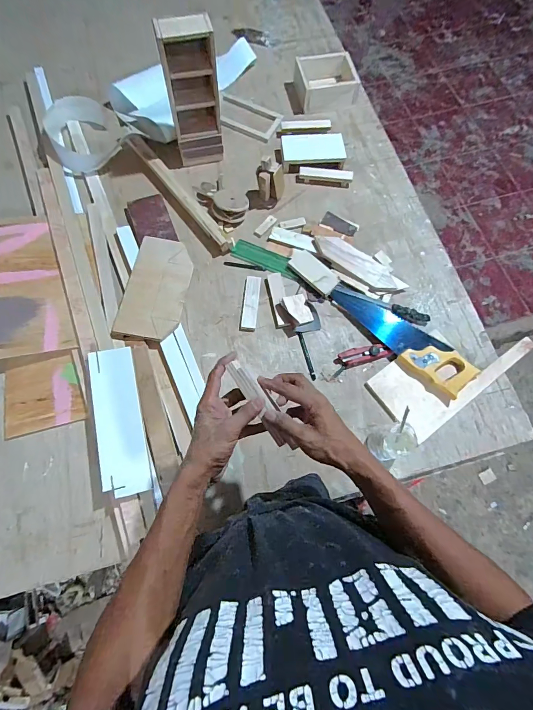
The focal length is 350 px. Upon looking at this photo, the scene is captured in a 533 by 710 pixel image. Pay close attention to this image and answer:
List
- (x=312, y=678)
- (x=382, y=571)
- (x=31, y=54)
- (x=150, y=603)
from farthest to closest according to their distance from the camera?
(x=31, y=54)
(x=150, y=603)
(x=382, y=571)
(x=312, y=678)

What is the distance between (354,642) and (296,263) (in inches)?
29.13

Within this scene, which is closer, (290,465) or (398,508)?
(398,508)

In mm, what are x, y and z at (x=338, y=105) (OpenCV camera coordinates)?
(213, -737, 1027)

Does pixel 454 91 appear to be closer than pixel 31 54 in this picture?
No

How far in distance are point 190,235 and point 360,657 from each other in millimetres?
854

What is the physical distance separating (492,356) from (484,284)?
3.130ft

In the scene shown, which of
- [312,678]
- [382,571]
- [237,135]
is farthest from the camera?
[237,135]

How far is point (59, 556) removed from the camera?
61.9 centimetres

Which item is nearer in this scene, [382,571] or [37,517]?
[382,571]

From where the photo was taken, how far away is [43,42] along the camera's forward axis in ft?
3.569

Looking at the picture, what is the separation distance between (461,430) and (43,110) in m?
1.339

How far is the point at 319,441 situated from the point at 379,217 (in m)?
0.726

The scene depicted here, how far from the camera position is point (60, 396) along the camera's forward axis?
0.709m

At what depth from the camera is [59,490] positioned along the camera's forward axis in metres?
0.662

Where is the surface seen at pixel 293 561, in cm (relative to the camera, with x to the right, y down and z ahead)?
(2.4, 18.1, 30.5)

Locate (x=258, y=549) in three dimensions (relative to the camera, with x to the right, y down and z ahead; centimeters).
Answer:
(-0.8, 18.8, 33.6)

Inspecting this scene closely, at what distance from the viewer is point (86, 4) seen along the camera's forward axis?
3.889 ft

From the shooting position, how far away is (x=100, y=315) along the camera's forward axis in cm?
75.2

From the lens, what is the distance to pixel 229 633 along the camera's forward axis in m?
0.232

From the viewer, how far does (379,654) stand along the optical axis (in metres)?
0.201

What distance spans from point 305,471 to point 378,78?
2.400m

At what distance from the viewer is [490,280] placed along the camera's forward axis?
1.563m
